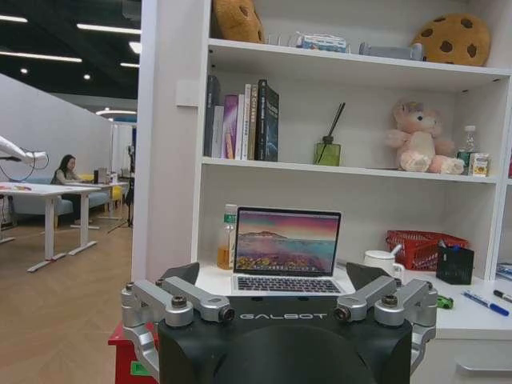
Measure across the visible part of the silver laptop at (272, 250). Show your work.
Real size ≈ 28.3 cm
Endpoints: (235, 250), (335, 252)
Size in the image = √((335 − 235)² + (252 − 250)²) = 100 px
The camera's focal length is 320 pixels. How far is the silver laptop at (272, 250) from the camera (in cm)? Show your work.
Depth = focal length × real size ÷ size in the image = 320 × 28.3 ÷ 100 = 90.6 cm
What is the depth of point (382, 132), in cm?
118.3
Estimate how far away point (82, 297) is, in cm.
234.2
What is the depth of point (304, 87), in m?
1.139
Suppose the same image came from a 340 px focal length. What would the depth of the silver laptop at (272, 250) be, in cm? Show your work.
Depth = focal length × real size ÷ size in the image = 340 × 28.3 ÷ 100 = 96.2 cm
